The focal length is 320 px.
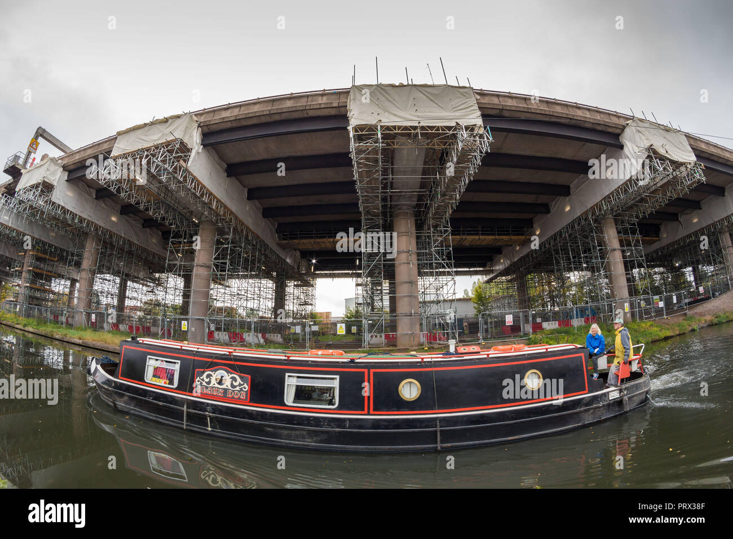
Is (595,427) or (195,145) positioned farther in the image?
(195,145)

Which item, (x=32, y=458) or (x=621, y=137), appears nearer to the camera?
(x=32, y=458)

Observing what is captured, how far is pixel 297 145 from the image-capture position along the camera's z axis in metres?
16.2

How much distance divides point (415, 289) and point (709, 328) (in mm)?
14163

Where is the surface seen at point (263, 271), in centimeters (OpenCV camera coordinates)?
(-1054, 20, 3262)

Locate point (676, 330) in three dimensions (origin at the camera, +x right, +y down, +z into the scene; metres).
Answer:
(14.88, 2.93, 15.27)

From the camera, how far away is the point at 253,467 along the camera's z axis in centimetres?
546

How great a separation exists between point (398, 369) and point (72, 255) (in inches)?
1674

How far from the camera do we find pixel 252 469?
211 inches

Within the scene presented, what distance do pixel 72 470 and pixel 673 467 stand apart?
930 cm

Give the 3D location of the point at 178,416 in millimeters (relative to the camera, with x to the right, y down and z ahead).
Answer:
(-4161, 3263, 7047)

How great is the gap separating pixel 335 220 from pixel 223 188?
966cm

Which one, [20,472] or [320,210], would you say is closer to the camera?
[20,472]

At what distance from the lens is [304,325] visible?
23547 millimetres

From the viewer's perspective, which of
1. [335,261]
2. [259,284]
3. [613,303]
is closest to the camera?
[613,303]

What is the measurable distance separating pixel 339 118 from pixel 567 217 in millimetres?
16563

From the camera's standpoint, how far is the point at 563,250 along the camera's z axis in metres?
27.6

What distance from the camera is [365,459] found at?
18.9 feet

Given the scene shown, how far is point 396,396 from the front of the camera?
19.9ft

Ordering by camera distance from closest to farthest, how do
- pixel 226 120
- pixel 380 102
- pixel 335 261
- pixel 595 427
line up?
pixel 595 427
pixel 380 102
pixel 226 120
pixel 335 261

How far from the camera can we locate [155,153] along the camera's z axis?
15422mm
